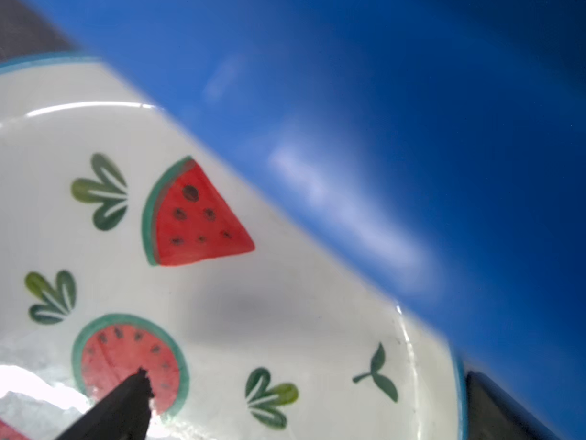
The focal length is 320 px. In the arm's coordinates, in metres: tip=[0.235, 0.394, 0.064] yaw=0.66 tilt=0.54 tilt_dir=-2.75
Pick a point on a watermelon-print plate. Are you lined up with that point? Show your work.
Watermelon-print plate: at (36, 205)
Where the gripper would land: (334, 339)
Offset right in the picture ~ -0.084 m
Offset up in the picture ~ 0.046 m
Picture right, in the arm's axes = (cos(yaw), sin(yaw)) = (cos(0.66), sin(0.66)) = (0.790, 0.613)
Picture up, in the arm's axes = (-sin(yaw), cos(yaw)) = (-0.613, 0.790)
Move = offset right * picture right + offset up * picture up = -0.084 * (0.790, 0.613) + 0.046 * (-0.613, 0.790) = (-0.095, -0.015) m
New position = tip + move = (0.235, 0.394) + (-0.095, -0.015) = (0.140, 0.379) m
Distance to move = sqrt((-0.095)**2 + (-0.015)**2) = 0.096 m
Lined up (within 0.02 m)? 0.096 >= 0.02, so no
